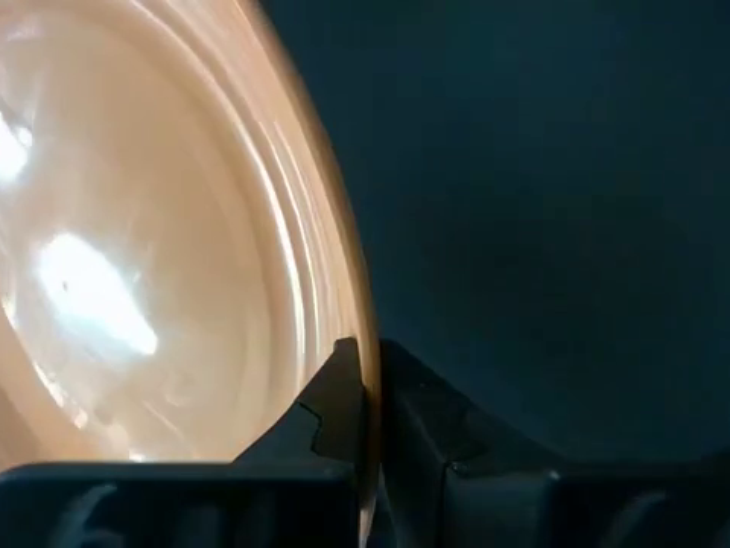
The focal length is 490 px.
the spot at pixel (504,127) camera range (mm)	261
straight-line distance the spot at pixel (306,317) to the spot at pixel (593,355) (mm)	186
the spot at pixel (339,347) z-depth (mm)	100
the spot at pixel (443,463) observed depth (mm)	61
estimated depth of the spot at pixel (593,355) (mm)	249
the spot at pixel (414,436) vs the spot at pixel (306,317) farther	spot at pixel (306,317)
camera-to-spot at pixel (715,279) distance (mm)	225
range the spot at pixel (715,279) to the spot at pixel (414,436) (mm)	213
